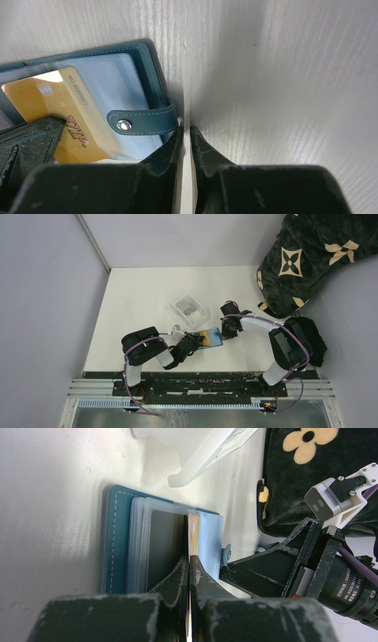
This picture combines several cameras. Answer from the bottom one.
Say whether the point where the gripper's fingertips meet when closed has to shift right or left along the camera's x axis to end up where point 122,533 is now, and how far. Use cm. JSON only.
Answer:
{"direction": "left", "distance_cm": 3.3}

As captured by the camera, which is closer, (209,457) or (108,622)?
(108,622)

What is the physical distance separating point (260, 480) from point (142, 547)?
438mm

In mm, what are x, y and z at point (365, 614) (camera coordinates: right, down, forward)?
(162, 74, 178)

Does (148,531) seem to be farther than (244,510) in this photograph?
No

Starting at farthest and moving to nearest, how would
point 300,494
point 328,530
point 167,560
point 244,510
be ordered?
point 300,494
point 244,510
point 328,530
point 167,560

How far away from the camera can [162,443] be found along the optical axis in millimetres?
130

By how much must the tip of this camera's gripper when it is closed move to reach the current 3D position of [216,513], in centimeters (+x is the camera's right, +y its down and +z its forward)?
(3.0, -4.3, 7.0)

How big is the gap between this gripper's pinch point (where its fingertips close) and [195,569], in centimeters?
4.1

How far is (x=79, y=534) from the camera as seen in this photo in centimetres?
8.4

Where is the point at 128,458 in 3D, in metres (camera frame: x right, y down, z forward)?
(-0.035, -0.042, 0.104)

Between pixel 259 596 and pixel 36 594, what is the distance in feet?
0.62

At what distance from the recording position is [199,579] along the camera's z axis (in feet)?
0.31

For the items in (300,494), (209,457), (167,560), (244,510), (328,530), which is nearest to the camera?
(209,457)

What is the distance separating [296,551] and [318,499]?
0.07 m

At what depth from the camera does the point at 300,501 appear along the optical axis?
1.448 ft

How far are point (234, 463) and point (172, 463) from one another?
169mm

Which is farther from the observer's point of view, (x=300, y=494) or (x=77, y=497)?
(x=300, y=494)

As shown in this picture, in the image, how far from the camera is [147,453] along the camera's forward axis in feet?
0.38

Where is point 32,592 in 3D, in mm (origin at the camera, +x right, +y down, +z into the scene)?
(-58, 21, 69)

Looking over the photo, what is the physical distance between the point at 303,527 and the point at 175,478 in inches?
6.36

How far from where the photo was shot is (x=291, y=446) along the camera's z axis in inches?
17.58

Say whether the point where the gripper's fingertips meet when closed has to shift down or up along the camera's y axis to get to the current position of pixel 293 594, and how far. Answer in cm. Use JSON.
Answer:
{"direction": "down", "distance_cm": 3.9}

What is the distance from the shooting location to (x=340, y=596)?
7.16 inches

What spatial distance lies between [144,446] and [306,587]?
186 mm

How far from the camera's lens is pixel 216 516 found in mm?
206

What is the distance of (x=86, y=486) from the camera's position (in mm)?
84
